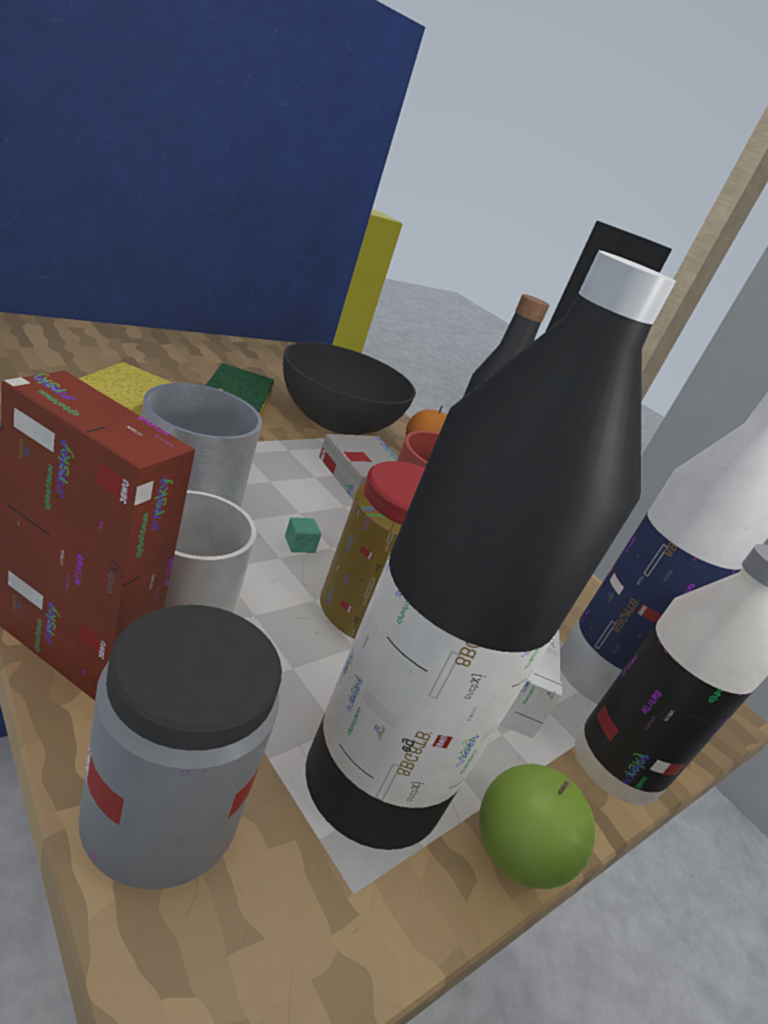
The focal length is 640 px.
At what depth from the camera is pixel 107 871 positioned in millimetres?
289

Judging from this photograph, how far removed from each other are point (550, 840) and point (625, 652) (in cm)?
19.5

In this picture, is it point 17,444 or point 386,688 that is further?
point 17,444

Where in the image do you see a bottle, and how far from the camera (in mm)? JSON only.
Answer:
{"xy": [488, 562], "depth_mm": 254}

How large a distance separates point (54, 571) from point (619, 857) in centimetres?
39.5

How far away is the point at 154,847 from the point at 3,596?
7.40 inches

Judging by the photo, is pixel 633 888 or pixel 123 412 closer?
pixel 123 412

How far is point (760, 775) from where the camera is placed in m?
1.570

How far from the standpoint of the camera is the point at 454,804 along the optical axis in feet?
1.281

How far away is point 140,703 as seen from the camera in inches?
9.55

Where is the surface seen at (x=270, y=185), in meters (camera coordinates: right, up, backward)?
(-0.151, 0.434, -0.849)

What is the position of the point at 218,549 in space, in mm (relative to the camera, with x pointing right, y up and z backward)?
(-118, -27, -453)

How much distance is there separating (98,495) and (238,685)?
4.67 inches

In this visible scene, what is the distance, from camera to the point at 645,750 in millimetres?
414

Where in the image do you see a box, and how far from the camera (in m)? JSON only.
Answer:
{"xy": [83, 520], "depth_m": 0.319}

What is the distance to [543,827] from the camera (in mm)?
333

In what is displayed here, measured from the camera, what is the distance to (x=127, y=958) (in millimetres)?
273

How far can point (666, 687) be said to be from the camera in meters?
0.397
